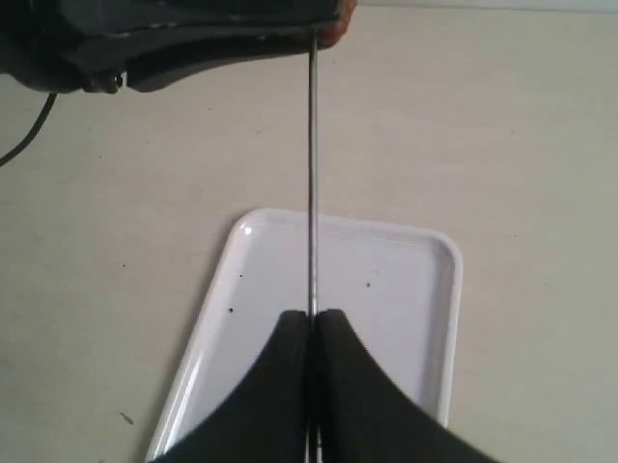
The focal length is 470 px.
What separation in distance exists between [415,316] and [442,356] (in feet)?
0.111

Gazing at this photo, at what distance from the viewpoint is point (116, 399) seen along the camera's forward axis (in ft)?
1.197

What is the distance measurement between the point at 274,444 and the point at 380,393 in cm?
2.2

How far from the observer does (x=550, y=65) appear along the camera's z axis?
0.456m

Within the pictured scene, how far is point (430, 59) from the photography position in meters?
0.492

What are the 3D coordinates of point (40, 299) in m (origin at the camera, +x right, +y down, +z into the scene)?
(-0.238, 0.077, 0.426)

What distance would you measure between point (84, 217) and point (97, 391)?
0.173 meters

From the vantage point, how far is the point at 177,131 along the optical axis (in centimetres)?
50.6

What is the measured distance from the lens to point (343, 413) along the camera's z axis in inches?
2.89

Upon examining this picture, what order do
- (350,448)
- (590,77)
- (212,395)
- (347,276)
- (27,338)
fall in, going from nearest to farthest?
1. (350,448)
2. (212,395)
3. (347,276)
4. (27,338)
5. (590,77)

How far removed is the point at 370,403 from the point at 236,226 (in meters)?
0.352

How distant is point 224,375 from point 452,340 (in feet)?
0.552

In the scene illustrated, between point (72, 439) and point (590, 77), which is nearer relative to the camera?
point (72, 439)

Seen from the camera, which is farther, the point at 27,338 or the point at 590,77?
the point at 590,77

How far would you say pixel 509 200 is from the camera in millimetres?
391

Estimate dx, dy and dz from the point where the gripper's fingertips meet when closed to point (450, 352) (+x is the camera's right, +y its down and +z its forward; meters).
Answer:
(0.097, 0.063, 0.210)

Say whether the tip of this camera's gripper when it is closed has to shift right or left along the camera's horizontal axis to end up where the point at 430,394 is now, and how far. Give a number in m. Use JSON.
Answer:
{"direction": "right", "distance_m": 0.081}

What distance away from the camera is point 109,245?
1.456 feet

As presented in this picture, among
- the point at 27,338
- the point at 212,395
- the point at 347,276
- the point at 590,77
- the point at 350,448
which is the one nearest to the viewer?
the point at 350,448

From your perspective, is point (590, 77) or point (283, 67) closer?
point (590, 77)

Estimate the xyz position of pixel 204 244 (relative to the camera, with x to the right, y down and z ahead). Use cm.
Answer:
(-9.2, 2.9, 42.4)

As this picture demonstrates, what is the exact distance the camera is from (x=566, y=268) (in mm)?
353

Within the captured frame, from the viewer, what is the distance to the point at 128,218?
45.6 centimetres

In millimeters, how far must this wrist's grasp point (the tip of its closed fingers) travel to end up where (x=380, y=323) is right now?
247

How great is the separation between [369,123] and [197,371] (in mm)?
271

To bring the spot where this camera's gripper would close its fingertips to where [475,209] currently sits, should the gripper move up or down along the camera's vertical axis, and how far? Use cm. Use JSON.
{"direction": "up", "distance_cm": 3.6}

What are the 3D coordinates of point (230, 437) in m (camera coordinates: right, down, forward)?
(-0.011, 0.031, 0.066)
